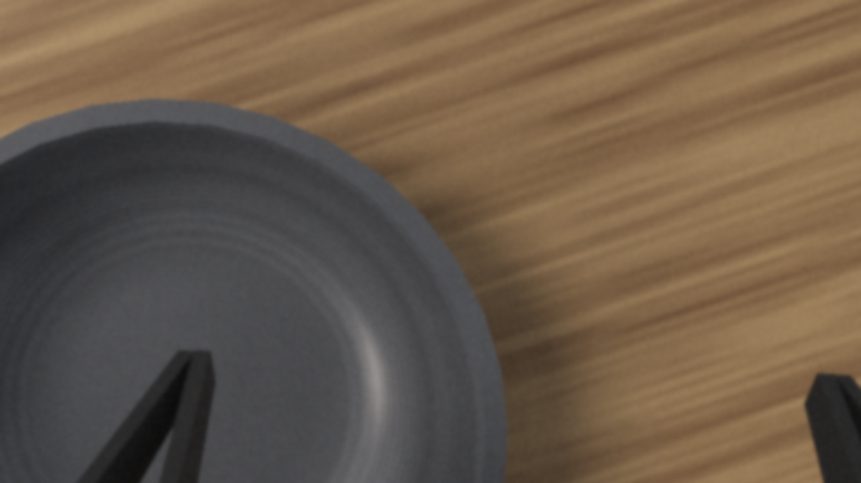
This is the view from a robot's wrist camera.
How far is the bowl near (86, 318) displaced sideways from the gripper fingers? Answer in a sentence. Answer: The left/right displacement of the bowl relative to the tool tip is 60 millimetres to the left.
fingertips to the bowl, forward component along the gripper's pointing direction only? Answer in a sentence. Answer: In the pointing direction, the distance still to close between the jaws and the bowl is 33 millimetres.
